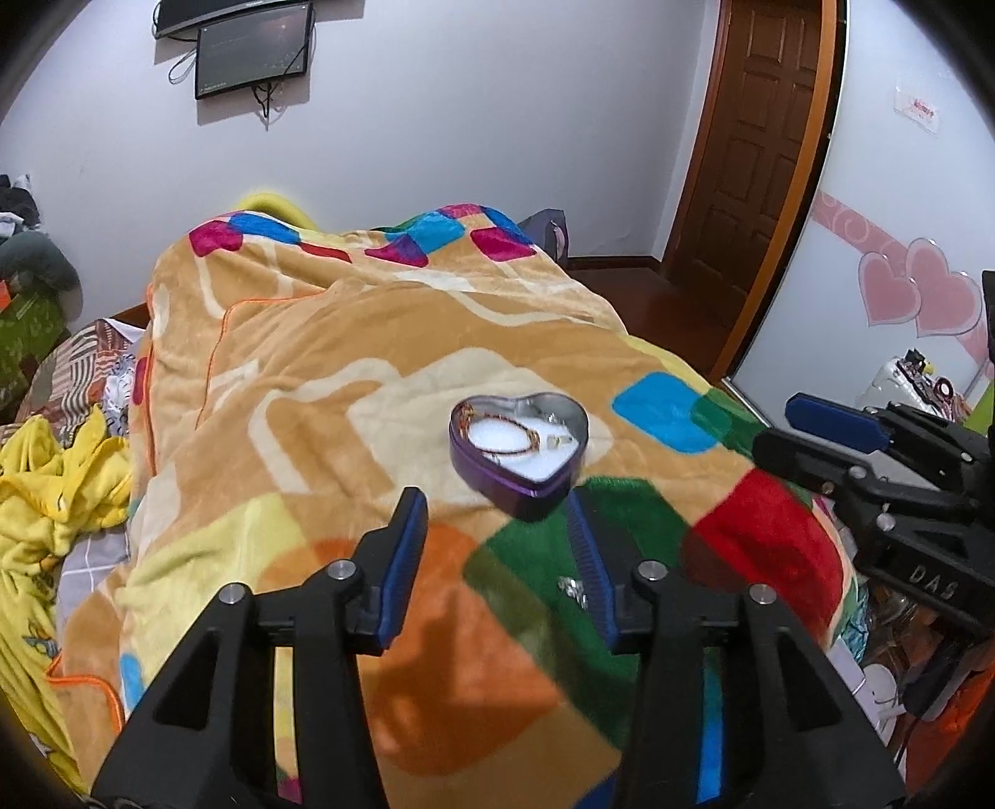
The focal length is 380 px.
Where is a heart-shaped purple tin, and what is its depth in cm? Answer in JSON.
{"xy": [527, 476], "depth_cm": 22.6}
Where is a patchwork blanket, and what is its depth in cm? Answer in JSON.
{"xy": [305, 366], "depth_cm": 31.7}
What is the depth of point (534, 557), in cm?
22.2
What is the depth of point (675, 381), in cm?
37.0
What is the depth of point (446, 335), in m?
0.365
